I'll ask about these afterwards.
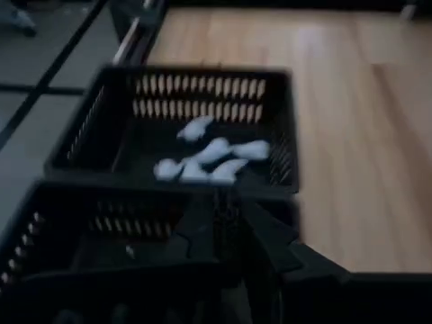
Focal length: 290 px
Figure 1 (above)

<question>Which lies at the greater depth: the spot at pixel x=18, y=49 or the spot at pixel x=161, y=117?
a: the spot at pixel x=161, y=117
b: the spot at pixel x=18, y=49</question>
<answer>b</answer>
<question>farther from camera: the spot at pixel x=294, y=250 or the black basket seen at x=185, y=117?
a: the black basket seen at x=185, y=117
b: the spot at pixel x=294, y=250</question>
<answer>a</answer>
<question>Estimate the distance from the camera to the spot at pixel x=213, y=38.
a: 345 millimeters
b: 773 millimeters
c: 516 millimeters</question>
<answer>a</answer>
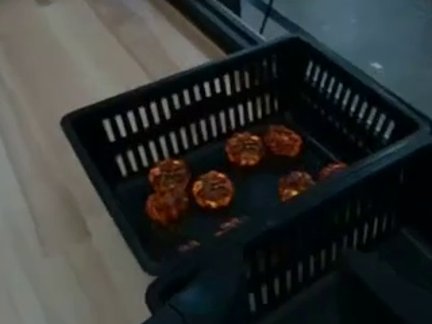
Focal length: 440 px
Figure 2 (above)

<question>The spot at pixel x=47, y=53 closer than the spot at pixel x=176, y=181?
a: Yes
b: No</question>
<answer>b</answer>
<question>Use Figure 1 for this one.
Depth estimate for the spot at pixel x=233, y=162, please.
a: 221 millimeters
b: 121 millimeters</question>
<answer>a</answer>
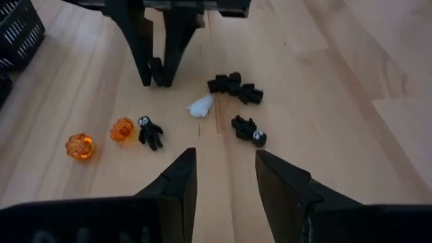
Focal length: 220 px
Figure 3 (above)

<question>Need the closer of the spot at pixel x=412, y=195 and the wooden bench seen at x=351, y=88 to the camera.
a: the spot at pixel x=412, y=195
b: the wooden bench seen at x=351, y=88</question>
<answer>a</answer>
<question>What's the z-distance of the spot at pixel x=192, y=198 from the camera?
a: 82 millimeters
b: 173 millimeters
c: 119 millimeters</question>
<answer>a</answer>
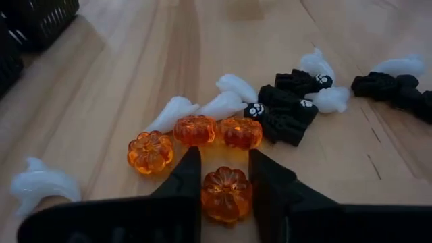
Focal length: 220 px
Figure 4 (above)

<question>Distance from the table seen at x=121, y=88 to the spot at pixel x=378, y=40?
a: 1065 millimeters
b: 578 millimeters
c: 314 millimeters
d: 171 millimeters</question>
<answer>d</answer>
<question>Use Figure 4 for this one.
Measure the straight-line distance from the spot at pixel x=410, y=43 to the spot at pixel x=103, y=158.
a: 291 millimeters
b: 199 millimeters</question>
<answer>b</answer>
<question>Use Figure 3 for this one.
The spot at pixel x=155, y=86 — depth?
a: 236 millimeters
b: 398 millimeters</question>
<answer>a</answer>
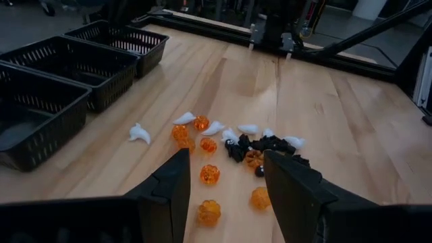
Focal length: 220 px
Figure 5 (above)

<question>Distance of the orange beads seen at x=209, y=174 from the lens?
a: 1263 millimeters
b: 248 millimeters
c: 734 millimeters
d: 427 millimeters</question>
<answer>b</answer>
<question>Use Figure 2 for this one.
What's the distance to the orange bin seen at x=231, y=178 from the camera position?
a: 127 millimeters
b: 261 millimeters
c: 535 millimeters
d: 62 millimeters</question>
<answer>b</answer>
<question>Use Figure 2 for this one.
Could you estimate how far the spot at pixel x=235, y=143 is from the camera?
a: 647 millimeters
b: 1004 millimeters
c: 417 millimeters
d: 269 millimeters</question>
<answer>d</answer>
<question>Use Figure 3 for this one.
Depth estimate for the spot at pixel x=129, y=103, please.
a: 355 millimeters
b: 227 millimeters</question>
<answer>b</answer>
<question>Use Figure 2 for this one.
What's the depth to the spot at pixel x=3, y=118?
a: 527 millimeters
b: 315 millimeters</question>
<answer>b</answer>
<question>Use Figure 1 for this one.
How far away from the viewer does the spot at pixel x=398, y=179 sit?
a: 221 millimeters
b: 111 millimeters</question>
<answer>a</answer>
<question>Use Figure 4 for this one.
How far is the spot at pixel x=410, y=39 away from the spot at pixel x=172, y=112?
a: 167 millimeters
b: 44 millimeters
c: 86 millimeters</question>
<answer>a</answer>
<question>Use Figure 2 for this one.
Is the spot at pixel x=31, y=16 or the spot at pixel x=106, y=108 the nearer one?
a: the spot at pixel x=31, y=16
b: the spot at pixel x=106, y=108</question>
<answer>b</answer>
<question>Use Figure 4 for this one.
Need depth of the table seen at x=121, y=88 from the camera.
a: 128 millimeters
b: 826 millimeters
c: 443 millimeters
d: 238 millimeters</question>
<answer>a</answer>
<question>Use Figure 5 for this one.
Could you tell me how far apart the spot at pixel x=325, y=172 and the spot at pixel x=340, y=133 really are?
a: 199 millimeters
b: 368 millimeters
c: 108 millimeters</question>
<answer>c</answer>
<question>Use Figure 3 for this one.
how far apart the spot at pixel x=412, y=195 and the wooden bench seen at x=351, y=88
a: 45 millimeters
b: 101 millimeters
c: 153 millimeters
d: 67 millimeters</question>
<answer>b</answer>
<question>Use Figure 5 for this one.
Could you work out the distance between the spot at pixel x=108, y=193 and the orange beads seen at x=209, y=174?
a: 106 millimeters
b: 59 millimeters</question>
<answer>a</answer>
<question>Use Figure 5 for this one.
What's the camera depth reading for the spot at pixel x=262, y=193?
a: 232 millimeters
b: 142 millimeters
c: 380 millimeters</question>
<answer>a</answer>
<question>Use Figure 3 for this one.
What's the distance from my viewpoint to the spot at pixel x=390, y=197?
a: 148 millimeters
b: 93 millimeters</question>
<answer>a</answer>
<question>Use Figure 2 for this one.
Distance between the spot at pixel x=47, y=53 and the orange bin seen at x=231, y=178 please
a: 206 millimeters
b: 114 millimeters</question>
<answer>a</answer>
